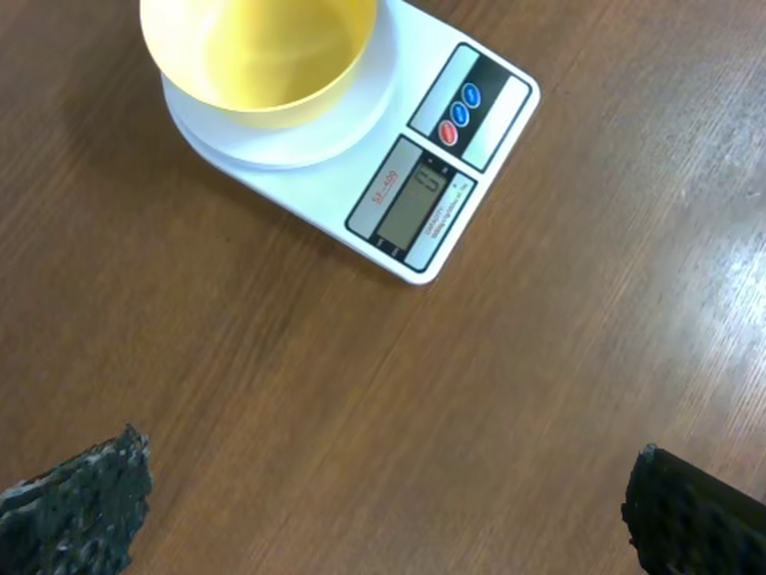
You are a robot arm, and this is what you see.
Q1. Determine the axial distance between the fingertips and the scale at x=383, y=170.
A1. 23.9 cm.

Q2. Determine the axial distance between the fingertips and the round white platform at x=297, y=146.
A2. 23.3 cm.

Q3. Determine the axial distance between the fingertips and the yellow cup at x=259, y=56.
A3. 25.9 cm.

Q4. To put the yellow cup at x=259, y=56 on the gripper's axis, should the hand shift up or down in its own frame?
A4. Up.

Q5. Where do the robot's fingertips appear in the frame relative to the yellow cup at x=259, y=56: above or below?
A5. Below.

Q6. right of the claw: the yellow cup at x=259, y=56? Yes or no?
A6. No.

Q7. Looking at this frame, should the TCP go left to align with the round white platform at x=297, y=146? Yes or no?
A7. Yes.

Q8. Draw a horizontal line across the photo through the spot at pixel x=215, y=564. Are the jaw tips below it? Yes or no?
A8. No.

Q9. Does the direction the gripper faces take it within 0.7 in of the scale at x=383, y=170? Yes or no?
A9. Yes.

